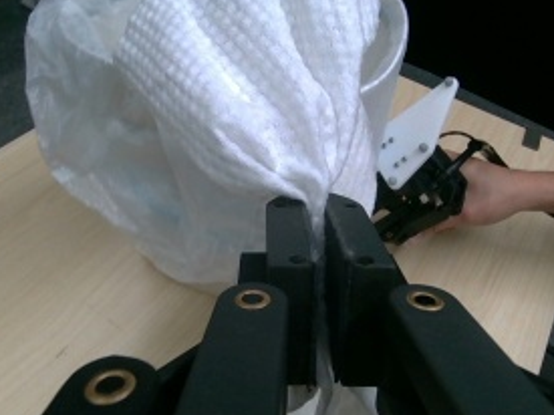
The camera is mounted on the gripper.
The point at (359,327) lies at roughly 8.0 centimetres from the camera.
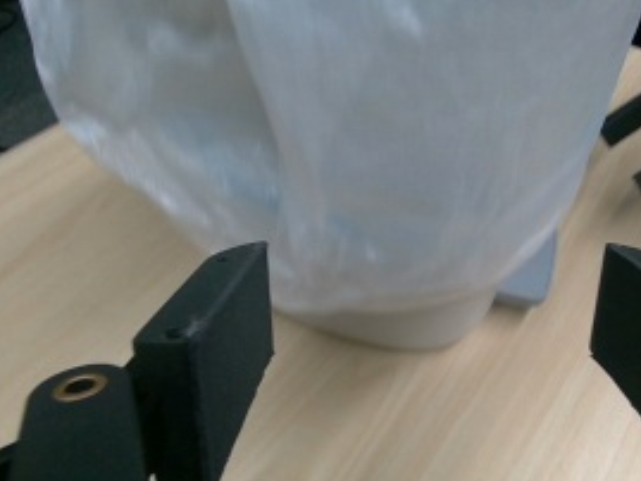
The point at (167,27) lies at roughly 18.2 centimetres from the camera.
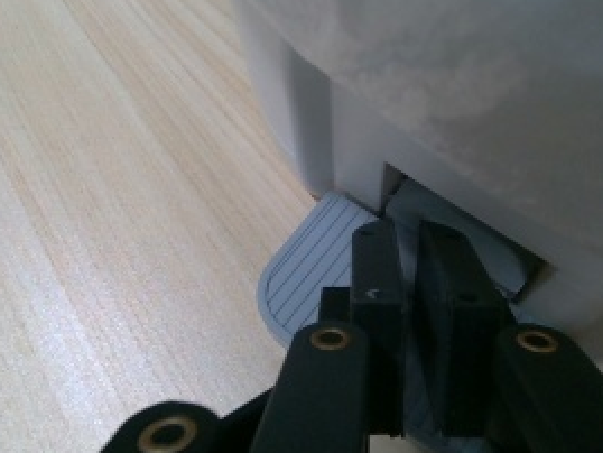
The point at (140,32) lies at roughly 16.8 centimetres from the camera.
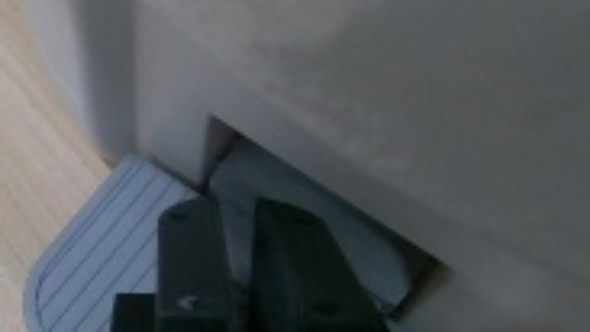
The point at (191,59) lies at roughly 9.0 centimetres from the camera.
